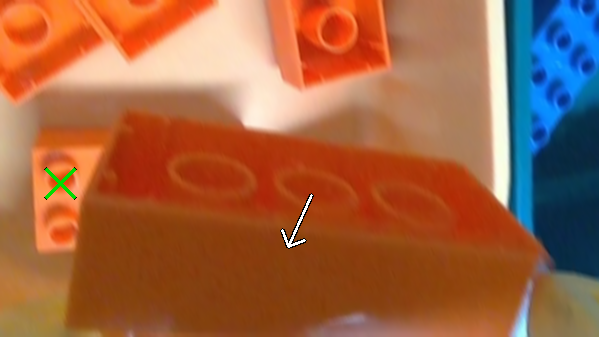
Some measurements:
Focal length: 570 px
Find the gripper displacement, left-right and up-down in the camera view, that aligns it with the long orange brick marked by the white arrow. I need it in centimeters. left 0.6 centimeters, up 2.5 centimeters
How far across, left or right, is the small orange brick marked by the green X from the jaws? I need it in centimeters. left 7.7 centimeters
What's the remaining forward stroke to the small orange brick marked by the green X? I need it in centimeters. roughly 6.4 centimeters
